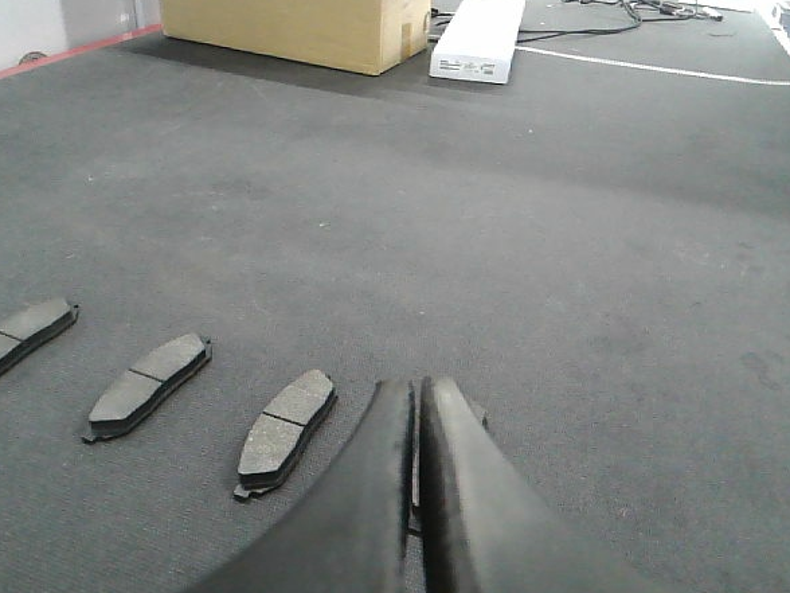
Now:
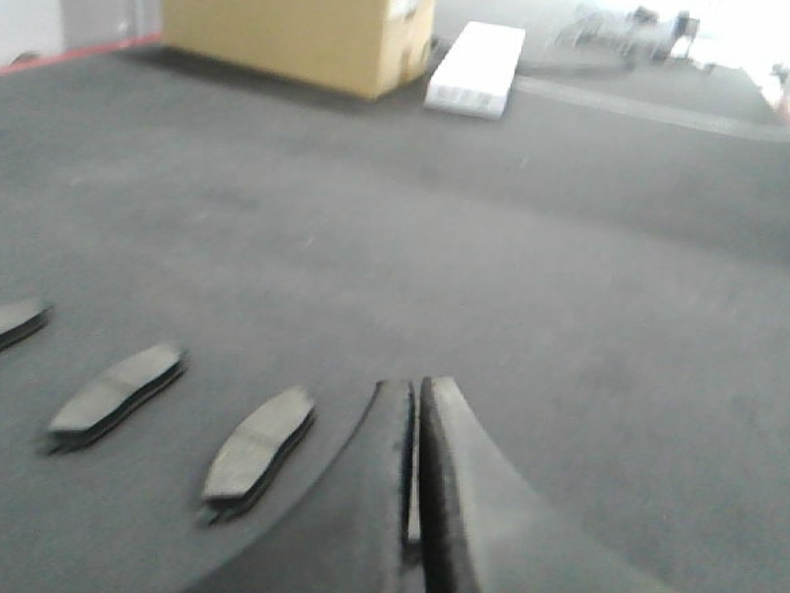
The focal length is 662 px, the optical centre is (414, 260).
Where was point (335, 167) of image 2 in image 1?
[342, 148]
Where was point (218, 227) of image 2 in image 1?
[232, 216]
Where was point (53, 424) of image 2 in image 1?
[91, 415]
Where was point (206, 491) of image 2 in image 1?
[240, 470]
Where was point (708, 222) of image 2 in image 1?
[717, 179]
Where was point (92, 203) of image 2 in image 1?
[109, 200]
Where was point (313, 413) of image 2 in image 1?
[335, 392]
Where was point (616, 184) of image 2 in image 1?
[623, 147]
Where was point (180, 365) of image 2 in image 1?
[206, 352]
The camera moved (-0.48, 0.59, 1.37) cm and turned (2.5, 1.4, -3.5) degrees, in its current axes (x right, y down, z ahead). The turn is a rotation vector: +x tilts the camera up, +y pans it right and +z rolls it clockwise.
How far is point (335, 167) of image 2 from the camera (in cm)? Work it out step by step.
Match in image 1: (342, 148)
Lens distortion: small
With the camera's turn undone = (342, 148) rotated by (-2.5, -1.4, 3.5) degrees = (332, 173)
Shift in y = 173 − 167 = 6 px, too small to triangulate
Estimated depth ≈ 87.3 cm
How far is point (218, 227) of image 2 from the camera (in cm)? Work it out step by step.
Match in image 1: (232, 216)
Lens distortion: small
With the camera's turn undone = (232, 216) rotated by (-2.5, -1.4, 3.5) degrees = (217, 233)
Shift in y = 233 − 227 = 6 px, too small to triangulate
Estimated depth ≈ 68.5 cm
